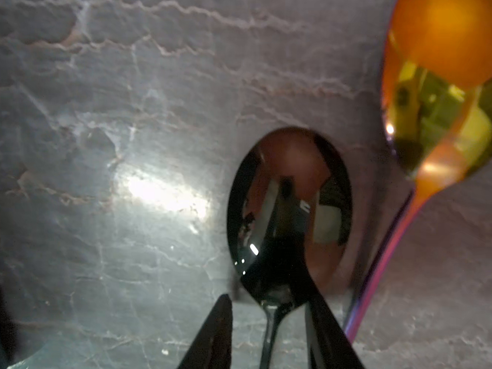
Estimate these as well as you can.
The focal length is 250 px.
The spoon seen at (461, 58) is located 9.5 cm from the end effector's fingertips.
